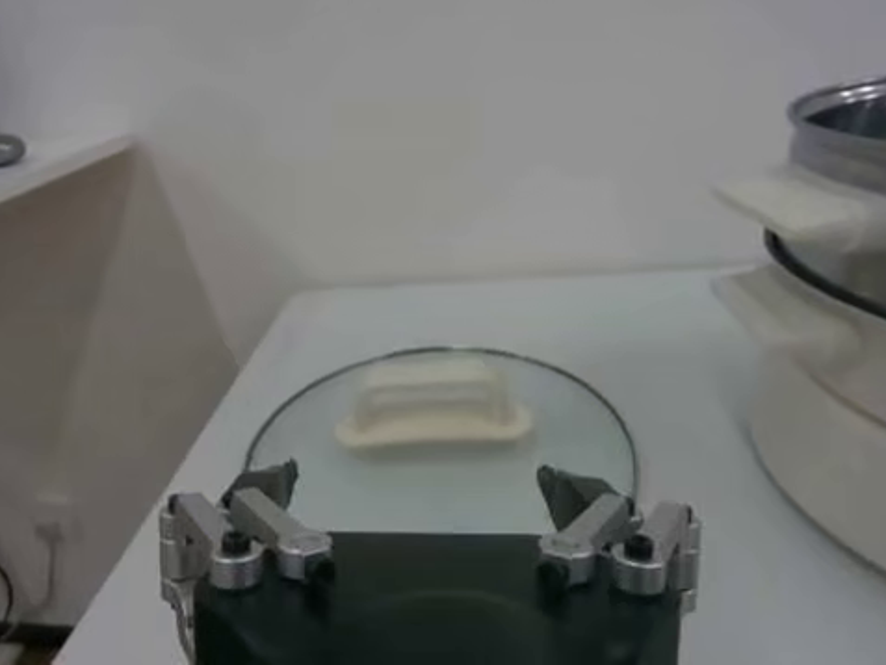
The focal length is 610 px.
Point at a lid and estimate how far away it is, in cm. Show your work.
Location: (420, 435)
Edge pixels: (255, 441), (630, 441)
Apparent size = 630 - 255 = 375 px
Actual size ≈ 27.0 cm
Distance from the camera = focal length * actual size / apparent size = 610 * 27.0 / 375 = 43.9 cm
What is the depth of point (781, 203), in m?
0.272
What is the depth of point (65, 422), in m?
0.883
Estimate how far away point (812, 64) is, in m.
0.563
